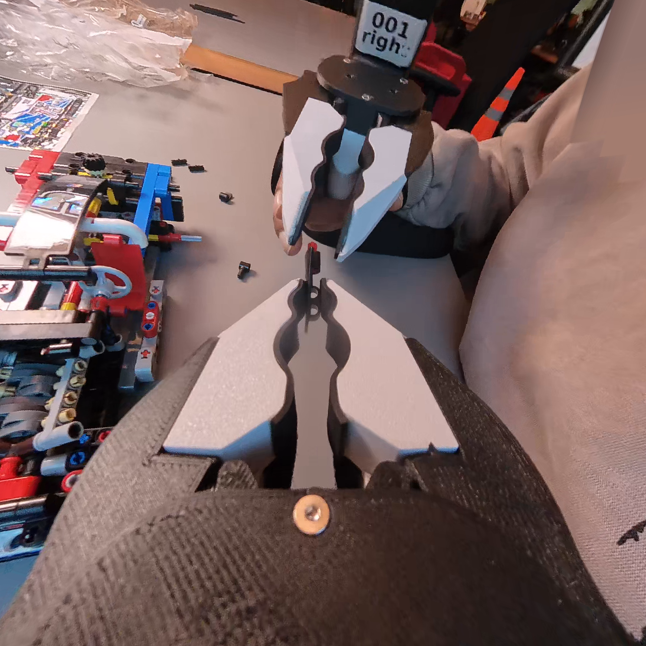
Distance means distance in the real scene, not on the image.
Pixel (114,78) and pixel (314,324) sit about four hundred twenty-three millimetres from each other.
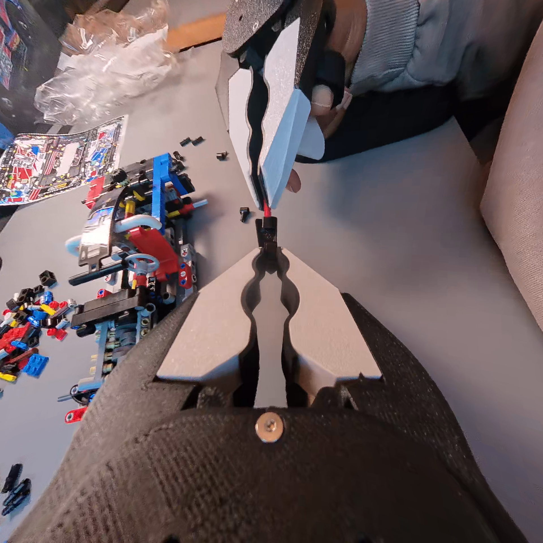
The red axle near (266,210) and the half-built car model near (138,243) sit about one hundred thirteen millimetres from each other.
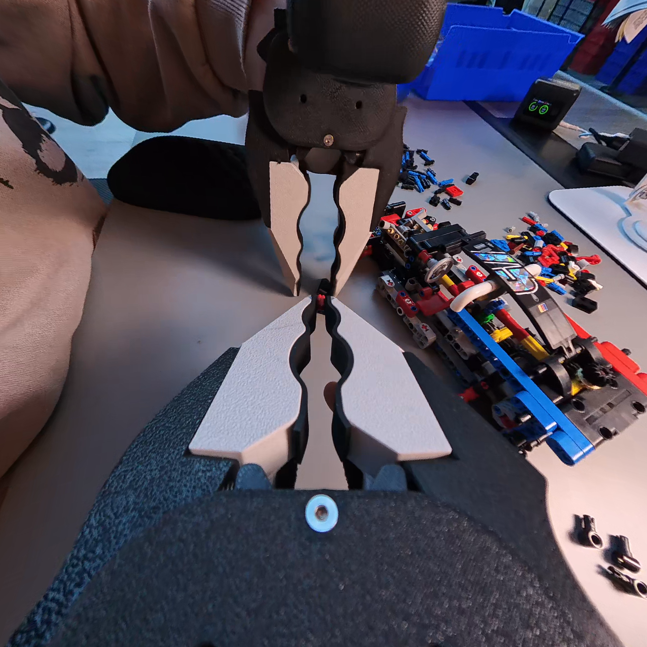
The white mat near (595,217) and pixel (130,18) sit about five hundred eighteen millimetres from each other.
